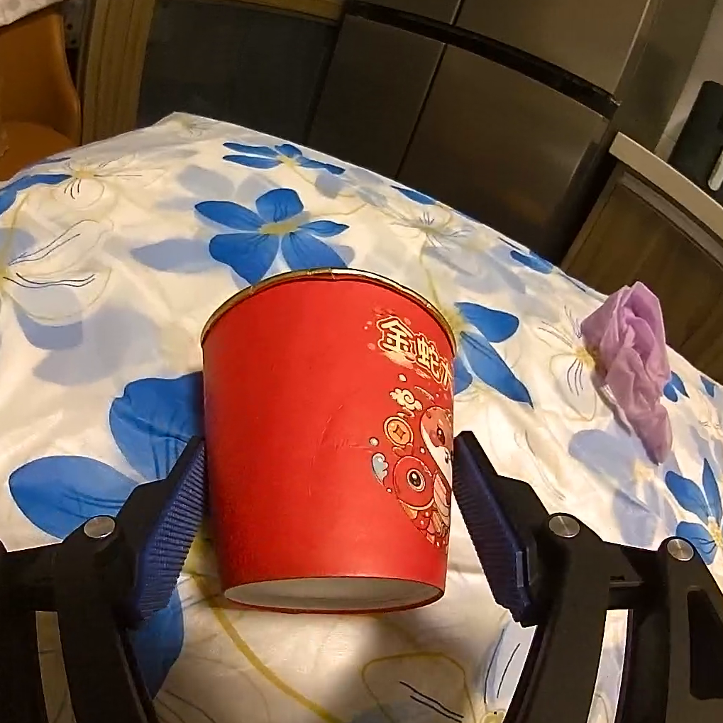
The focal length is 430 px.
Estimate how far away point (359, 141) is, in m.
0.977
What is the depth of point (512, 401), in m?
0.191
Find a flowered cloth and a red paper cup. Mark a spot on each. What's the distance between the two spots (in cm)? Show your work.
Flowered cloth: at (8, 371), depth: about 11.7 cm
Red paper cup: at (328, 371), depth: about 9.9 cm
Gap across the image: about 11.0 cm
Depth gap = 11.7 - 9.9 = 1.8 cm
Distance = sqrt(gap across the image^2 + depth gap^2) = sqrt(11.0^2 + 1.8^2) = 11.1 cm
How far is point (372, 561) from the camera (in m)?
0.074
